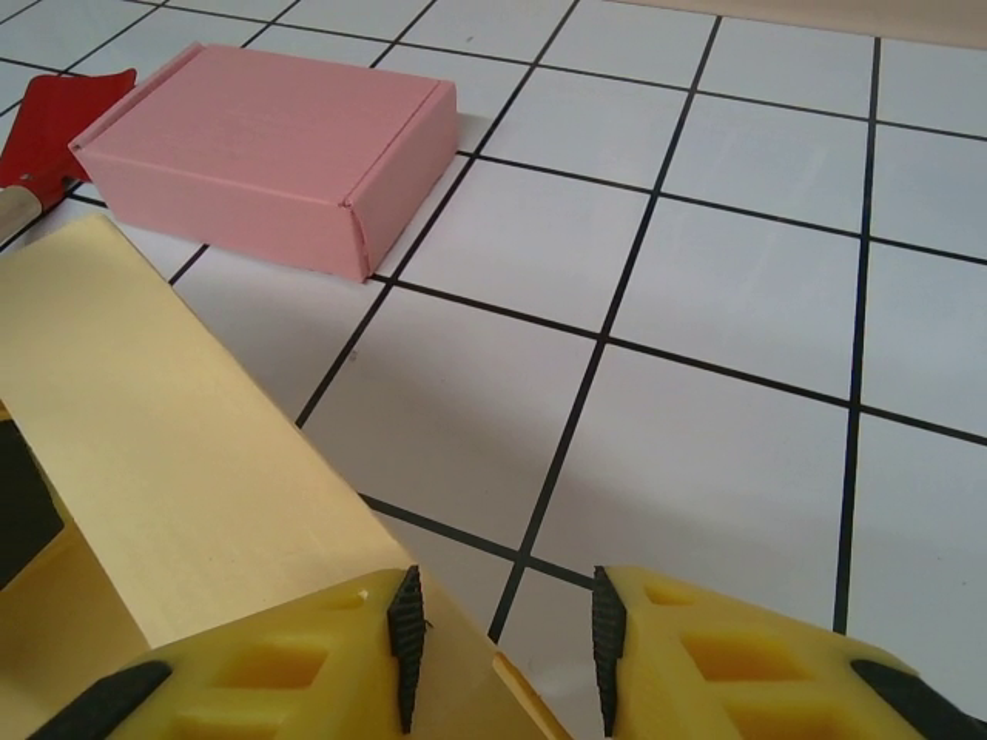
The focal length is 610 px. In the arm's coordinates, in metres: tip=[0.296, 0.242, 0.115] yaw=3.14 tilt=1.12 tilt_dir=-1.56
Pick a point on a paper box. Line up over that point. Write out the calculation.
Paper box: at (171, 446)
Where the gripper would land: (522, 715)
Offset right in the picture ≈ -0.061 m
Offset up in the picture ≈ 0.029 m
Picture right, in the arm's axes = (cos(yaw), sin(yaw)) = (cos(3.14), sin(3.14)) = (-1.000, 0.002)
Picture up, in the arm's axes = (-sin(yaw), cos(yaw)) = (-0.002, -1.000)
Move = offset right × picture right + offset up × picture up = -0.061 × (-1.000, 0.002) + 0.029 × (-0.002, -1.000) = (0.061, -0.029) m
New position = tip + move = (0.296, 0.242) + (0.061, -0.029) = (0.357, 0.213) m
Length of the move = √(0.061² + (-0.029)²) = 0.068 m
Lined up before moving (within 0.02 m)? 0.068 ≥ 0.02, so no
